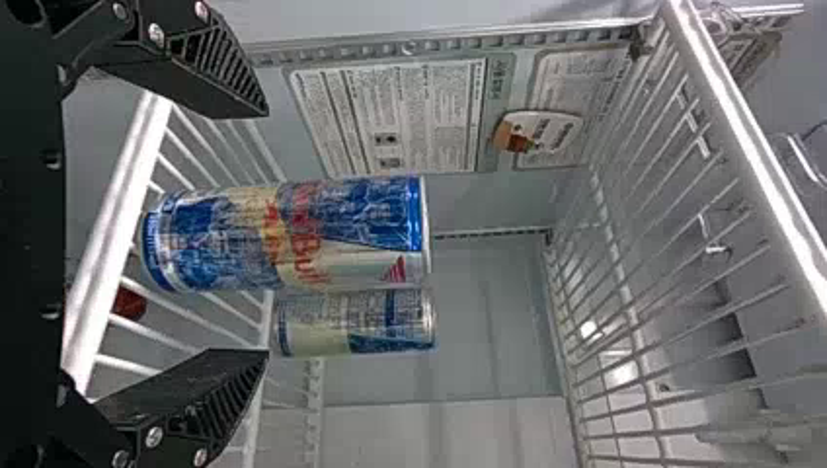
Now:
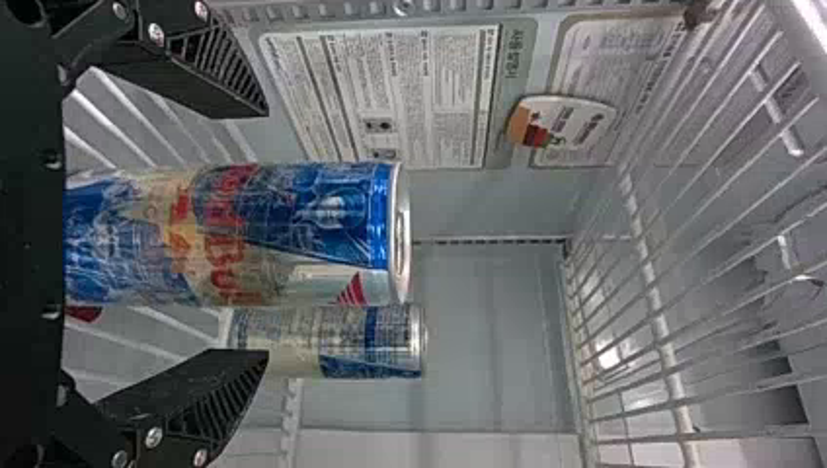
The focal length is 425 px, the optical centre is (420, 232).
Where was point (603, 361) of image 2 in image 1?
[583, 331]
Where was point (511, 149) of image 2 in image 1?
[498, 155]
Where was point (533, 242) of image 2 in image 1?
[519, 233]
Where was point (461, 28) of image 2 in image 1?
[455, 61]
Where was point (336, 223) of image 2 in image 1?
[385, 221]
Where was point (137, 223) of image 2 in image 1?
[241, 228]
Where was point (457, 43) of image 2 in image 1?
[452, 73]
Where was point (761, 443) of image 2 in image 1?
[717, 393]
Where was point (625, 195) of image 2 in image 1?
[594, 190]
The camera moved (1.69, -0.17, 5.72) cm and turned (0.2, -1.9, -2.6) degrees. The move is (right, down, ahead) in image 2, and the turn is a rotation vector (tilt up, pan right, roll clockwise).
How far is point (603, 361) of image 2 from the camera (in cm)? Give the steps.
Same point in image 1: (583, 331)
Lens distortion: small
Corrected for the turn = (583, 331) rotated by (-0.2, 1.9, 2.6) degrees = (595, 342)
Shift in y = 342 − 361 = -19 px
Pixels from centre = 342 − 232 = 110 px
Depth = (focal length × move down − pixels from centre × move ahead) ÷ shift = (425 × (-0.17) − 110 × 5.72) ÷ (-19) = (-72.25 − 629.2) ÷ (-19) = -701.45 ÷ (-19) = 36.9 cm
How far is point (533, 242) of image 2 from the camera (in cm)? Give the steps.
Same point in image 1: (519, 233)
Lens distortion: small
Corrected for the turn = (519, 233) rotated by (-0.2, 1.9, 2.6) degrees = (534, 239)
Shift in y = 239 − 242 = -3 px, too small to triangulate
Estimated depth ≈ 46.1 cm
